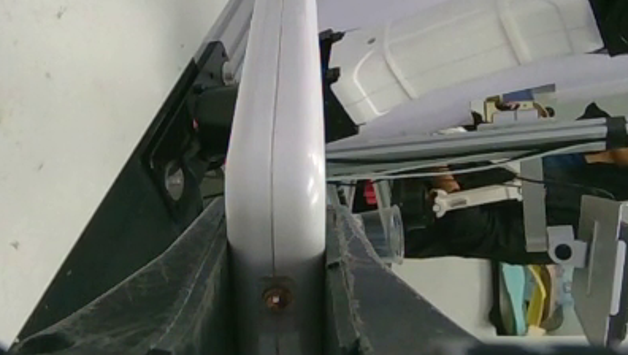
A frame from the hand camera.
Prompt: what depth is the surface at column 555, row 244 at
Response: 956 mm

Prompt: Please report the distance between the lens and the surface at column 611, row 62.
Response: 872 mm

Prompt: Is the surface at column 114, row 83 nearer than 800 mm to the camera or not? (Y/N)
Response: Y

Prompt: Estimate the distance from the camera to the surface at column 292, row 122.
Response: 121 mm

Prompt: What's the camera depth reading for the surface at column 373, row 148?
Response: 934 mm

